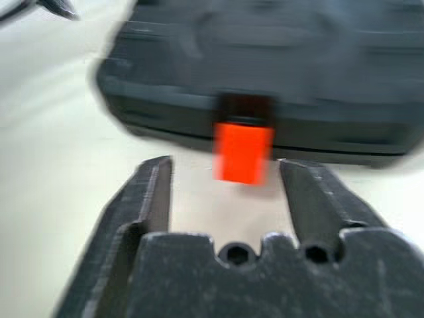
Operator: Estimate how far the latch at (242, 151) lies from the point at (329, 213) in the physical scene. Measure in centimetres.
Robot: Around 7.5 centimetres
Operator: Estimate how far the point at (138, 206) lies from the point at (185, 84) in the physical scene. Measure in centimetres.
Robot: Around 10.6 centimetres
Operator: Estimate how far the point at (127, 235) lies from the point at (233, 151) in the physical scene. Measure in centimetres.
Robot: Around 8.7 centimetres
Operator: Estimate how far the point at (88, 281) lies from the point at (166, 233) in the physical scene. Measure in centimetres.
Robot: Around 2.1 centimetres
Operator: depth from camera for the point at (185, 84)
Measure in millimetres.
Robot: Around 156 millimetres
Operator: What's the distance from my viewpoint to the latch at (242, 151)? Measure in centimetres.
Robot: Around 14.0 centimetres
